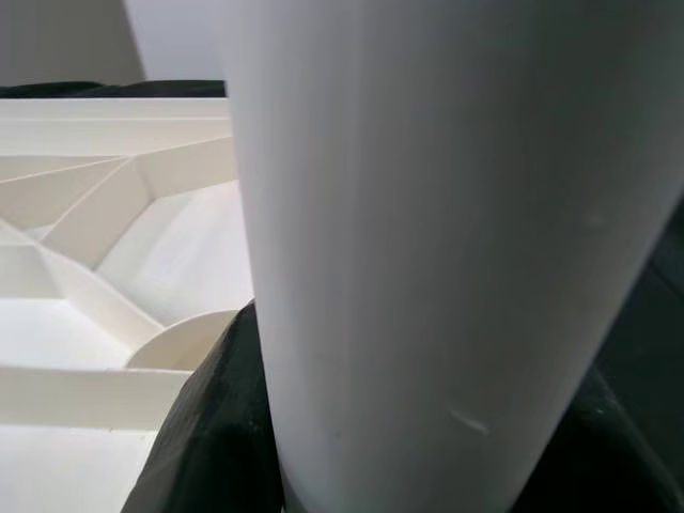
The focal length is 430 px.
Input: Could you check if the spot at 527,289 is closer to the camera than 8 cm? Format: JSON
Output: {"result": true}
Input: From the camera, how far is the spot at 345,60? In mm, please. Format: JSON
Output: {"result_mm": 38}
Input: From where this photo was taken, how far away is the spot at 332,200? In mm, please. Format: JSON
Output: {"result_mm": 44}
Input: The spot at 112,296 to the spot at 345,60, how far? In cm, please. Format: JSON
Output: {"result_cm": 14.4}
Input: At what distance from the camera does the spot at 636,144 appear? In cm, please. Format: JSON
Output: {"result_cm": 4.2}
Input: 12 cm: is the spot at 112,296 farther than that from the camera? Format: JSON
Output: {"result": true}
